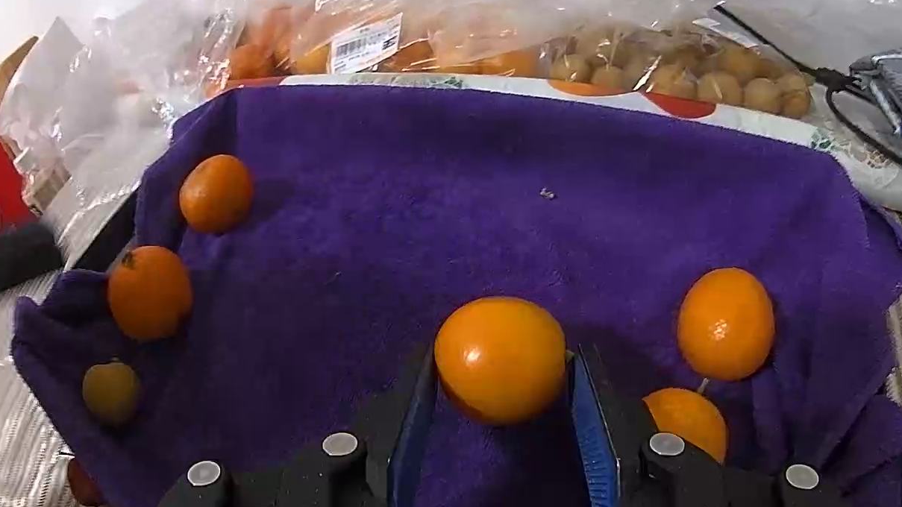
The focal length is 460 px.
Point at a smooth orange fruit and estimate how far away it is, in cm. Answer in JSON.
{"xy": [500, 350], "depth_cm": 10.5}
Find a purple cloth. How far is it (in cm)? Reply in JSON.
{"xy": [401, 206], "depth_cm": 19.7}
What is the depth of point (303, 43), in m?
0.271
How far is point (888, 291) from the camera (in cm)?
13.9
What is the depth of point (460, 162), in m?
0.205
